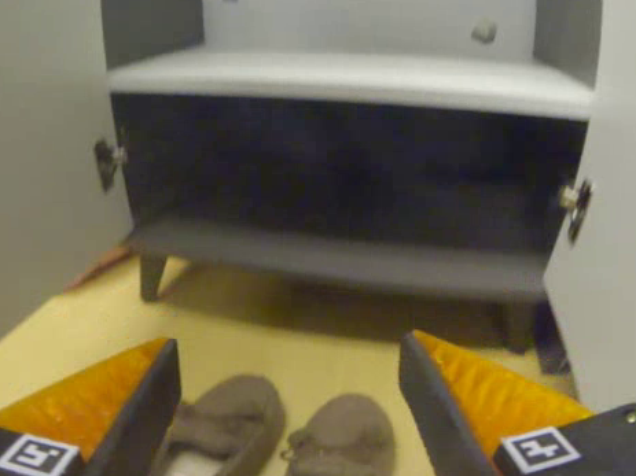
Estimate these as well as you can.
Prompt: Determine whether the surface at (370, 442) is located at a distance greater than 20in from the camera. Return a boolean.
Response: false

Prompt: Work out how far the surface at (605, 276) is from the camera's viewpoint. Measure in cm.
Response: Roughly 27.9cm.

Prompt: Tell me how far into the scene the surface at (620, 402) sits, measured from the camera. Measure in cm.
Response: 22.7cm from the camera.

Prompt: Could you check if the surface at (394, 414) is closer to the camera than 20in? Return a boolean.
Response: true

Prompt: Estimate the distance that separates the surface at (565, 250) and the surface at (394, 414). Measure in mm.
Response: I get 235mm.

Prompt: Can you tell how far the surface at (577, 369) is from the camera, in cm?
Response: Roughly 29.6cm.

